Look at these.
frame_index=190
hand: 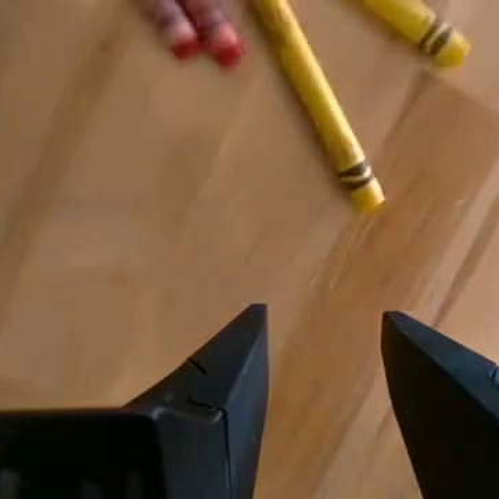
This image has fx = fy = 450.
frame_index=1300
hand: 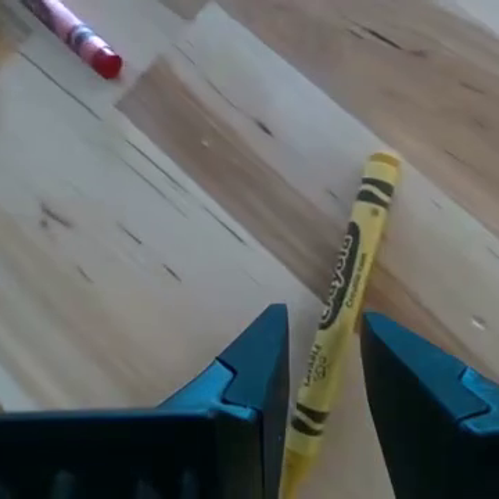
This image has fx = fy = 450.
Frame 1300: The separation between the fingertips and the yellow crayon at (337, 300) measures 9mm.
